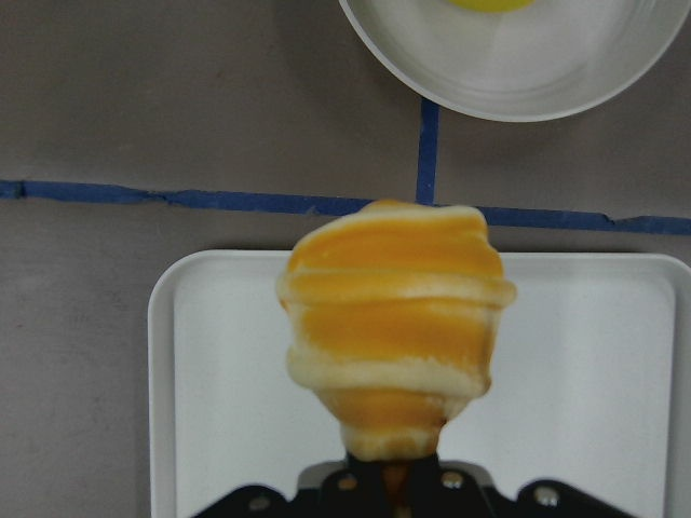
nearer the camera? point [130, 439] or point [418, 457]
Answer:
point [418, 457]
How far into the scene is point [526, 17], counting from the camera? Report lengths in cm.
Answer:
26.8 cm
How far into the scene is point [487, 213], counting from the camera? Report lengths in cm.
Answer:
27.9 cm
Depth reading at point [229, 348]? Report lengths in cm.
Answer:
27.0 cm
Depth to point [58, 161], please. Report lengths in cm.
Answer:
26.0 cm
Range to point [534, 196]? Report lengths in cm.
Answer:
28.0 cm
